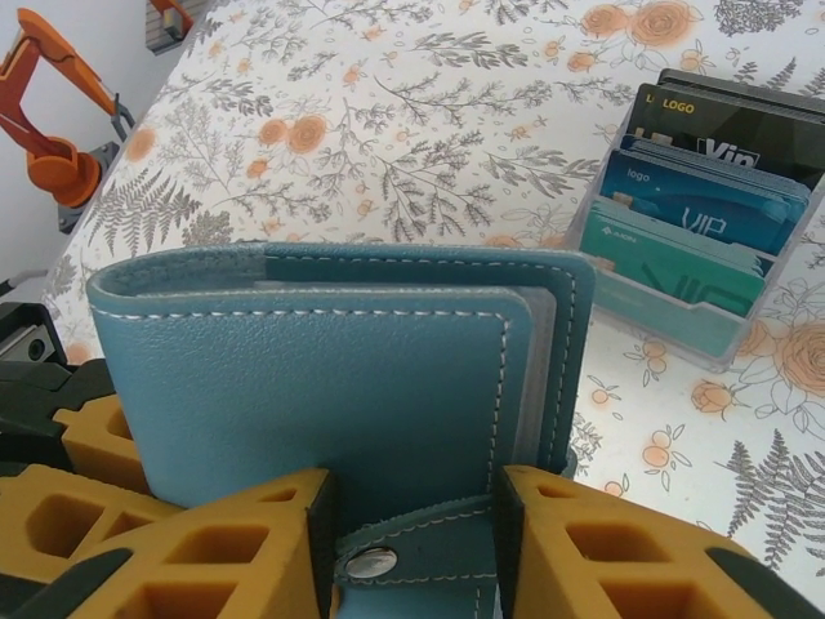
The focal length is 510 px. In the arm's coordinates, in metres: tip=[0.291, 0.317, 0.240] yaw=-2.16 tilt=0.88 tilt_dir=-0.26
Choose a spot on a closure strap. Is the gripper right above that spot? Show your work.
Closure strap: at (426, 539)
Going straight down, the gripper lands at: (417, 493)
Error right in the image ~ 0.001 m
Error up in the image ~ -0.008 m
Image right, in the arm's axes = (cos(yaw), sin(yaw)) = (cos(-2.16), sin(-2.16)) = (-0.556, -0.831)
Image up, in the arm's axes = (-sin(yaw), cos(yaw)) = (0.831, -0.556)
Move = error right * image right + error up * image up = 0.001 * (-0.556, -0.831) + (-0.008) * (0.831, -0.556) = (-0.007, 0.004) m
Goal = tip + move = (0.291, 0.317) + (-0.007, 0.004) = (0.284, 0.321) m
Distance to move = sqrt((-0.007)**2 + 0.004**2) = 0.008 m
Lined up (within 0.02 m)? 0.008 < 0.02, so yes
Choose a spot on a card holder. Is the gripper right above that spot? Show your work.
Card holder: at (324, 388)
Going straight down, the gripper lands at: (417, 493)
Error right in the image ~ -0.005 m
Error up in the image ~ 0.015 m
Image right, in the arm's axes = (cos(yaw), sin(yaw)) = (cos(-2.16), sin(-2.16)) = (-0.556, -0.831)
Image up, in the arm's axes = (-sin(yaw), cos(yaw)) = (0.831, -0.556)
Move = error right * image right + error up * image up = -0.005 * (-0.556, -0.831) + 0.015 * (0.831, -0.556) = (0.015, -0.004) m
Goal = tip + move = (0.291, 0.317) + (0.015, -0.004) = (0.306, 0.313) m
Distance to move = sqrt(0.015**2 + (-0.004)**2) = 0.016 m
Lined up (within 0.02 m)? 0.016 < 0.02, so yes
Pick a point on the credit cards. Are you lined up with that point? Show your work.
Credit cards: at (703, 213)
Going straight down, the gripper lands at: (417, 493)
Error right in the image ~ 0.091 m
Error up in the image ~ 0.137 m
Image right, in the arm's axes = (cos(yaw), sin(yaw)) = (cos(-2.16), sin(-2.16)) = (-0.556, -0.831)
Image up, in the arm's axes = (-sin(yaw), cos(yaw)) = (0.831, -0.556)
Move = error right * image right + error up * image up = 0.091 * (-0.556, -0.831) + 0.137 * (0.831, -0.556) = (0.063, -0.152) m
Goal = tip + move = (0.291, 0.317) + (0.063, -0.152) = (0.354, 0.165) m
Distance to move = sqrt(0.063**2 + (-0.152)**2) = 0.165 m
Lined up (within 0.02 m)? 0.165 >= 0.02, so no
